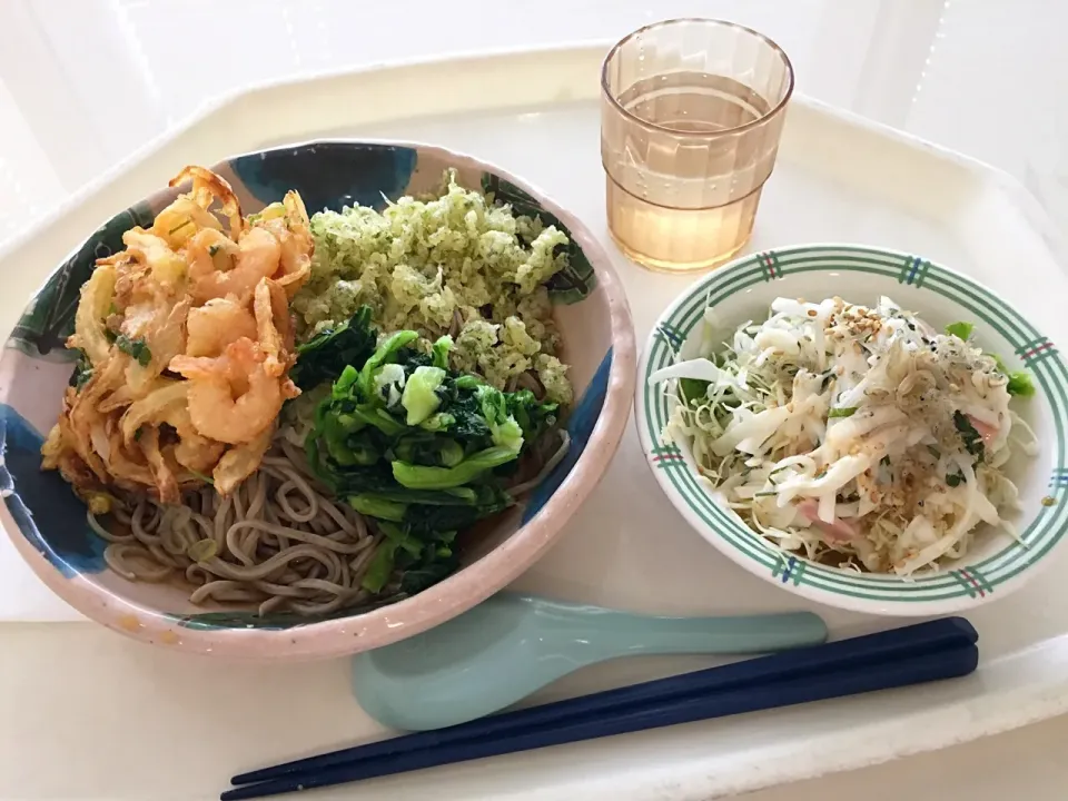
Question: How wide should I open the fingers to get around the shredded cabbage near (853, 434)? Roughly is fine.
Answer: Maybe 5 inches.

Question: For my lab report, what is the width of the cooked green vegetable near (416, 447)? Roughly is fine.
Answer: I'd estimate 3 inches.

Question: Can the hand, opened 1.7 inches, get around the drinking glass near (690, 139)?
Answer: no

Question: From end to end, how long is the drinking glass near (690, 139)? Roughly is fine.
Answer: Somewhere around 4 inches.

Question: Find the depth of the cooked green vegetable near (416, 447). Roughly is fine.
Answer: The depth is 17 inches.

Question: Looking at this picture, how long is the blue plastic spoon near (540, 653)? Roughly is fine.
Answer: Roughly 6 inches.

